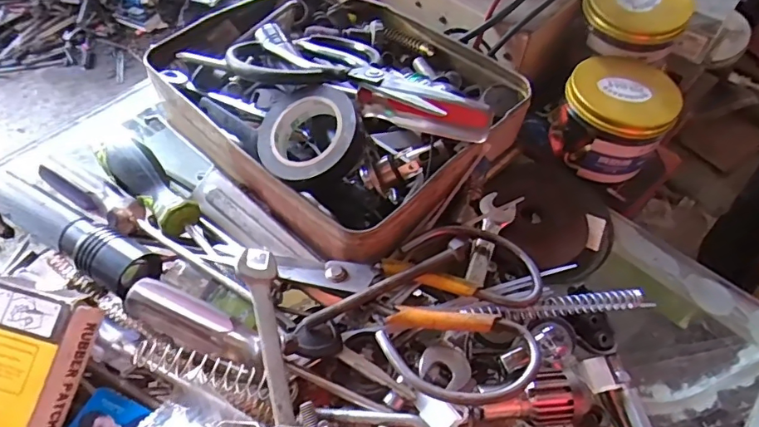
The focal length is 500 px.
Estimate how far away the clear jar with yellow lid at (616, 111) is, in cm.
40.0
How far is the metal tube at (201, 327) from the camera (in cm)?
29.4
